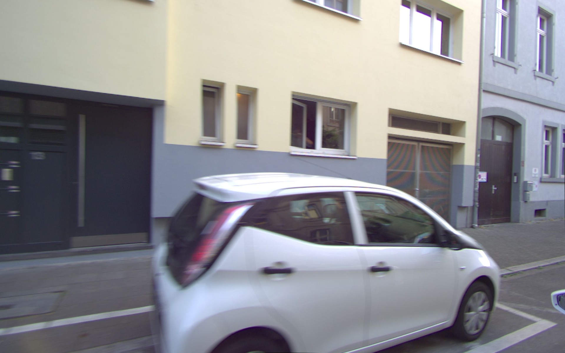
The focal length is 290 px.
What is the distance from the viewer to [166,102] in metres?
4.65

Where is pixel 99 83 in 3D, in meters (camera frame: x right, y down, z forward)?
(-2.58, -1.26, 4.02)

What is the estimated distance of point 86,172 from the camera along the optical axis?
14.4 feet

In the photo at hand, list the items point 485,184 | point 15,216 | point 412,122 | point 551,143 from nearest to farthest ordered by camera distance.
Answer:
point 15,216 → point 412,122 → point 485,184 → point 551,143

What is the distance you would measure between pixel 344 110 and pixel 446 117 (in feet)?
10.4

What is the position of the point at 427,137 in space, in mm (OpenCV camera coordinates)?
(3706, -1020, 7514)

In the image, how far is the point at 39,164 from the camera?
415cm

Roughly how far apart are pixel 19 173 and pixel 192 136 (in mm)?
2371

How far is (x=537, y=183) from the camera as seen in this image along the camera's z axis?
10.5 m

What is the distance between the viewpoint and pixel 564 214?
11.6m

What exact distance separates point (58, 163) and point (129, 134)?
1028 mm

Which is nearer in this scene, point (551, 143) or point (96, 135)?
point (96, 135)

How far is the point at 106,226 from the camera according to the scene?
4.48m

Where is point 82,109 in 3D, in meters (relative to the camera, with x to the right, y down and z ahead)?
(-3.03, -1.00, 4.36)

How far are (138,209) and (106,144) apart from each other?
3.57ft

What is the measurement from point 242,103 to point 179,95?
3.87 feet

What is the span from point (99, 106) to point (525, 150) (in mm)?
12549

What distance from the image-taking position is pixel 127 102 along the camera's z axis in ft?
14.6

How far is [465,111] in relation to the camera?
8.14 m

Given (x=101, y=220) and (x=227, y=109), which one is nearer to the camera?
(x=101, y=220)

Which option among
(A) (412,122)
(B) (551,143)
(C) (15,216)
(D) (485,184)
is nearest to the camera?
(C) (15,216)

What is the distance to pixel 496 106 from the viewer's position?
916 cm

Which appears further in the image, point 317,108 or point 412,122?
point 412,122
